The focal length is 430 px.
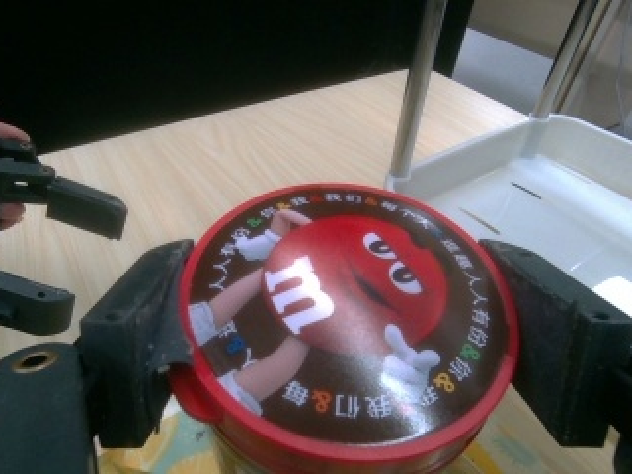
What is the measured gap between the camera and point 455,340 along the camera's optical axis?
7.7 cm

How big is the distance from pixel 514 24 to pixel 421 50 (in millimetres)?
1705

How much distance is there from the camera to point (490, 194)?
0.34 m

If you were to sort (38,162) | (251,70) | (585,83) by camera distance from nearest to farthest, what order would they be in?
(38,162) < (251,70) < (585,83)

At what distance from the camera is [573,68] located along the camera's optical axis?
4.819 feet

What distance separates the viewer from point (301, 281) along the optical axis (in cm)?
8.2

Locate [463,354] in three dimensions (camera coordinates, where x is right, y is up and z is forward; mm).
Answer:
(25, -20, 76)

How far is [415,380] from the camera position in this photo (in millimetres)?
71

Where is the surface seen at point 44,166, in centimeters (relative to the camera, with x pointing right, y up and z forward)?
(-14.4, 3.7, 21.9)

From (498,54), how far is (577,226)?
2559 mm

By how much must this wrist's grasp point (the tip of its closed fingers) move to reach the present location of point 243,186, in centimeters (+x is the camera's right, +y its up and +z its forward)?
(-7.0, 5.3, 28.1)

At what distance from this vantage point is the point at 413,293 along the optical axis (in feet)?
0.27

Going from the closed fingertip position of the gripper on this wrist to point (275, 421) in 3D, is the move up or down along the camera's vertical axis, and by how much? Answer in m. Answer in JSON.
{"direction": "down", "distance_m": 0.021}

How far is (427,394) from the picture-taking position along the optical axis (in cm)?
7.0

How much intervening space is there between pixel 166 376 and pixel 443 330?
5.0 cm

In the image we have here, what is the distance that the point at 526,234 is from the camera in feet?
1.01

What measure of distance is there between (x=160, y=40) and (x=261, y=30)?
0.806 feet

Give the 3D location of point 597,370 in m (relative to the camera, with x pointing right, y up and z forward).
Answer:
(0.045, -0.021, 0.071)

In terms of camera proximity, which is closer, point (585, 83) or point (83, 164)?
point (83, 164)

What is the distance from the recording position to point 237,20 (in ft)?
2.97

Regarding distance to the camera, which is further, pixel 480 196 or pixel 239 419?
pixel 480 196

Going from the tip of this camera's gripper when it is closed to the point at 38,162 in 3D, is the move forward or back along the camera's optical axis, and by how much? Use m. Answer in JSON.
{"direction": "forward", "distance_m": 0.110}

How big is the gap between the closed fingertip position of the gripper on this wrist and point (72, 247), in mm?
284

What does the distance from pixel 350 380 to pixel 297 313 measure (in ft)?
0.05

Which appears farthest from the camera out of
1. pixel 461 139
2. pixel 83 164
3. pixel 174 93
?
pixel 174 93

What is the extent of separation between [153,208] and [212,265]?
0.31 meters

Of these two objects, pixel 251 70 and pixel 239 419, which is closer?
pixel 239 419
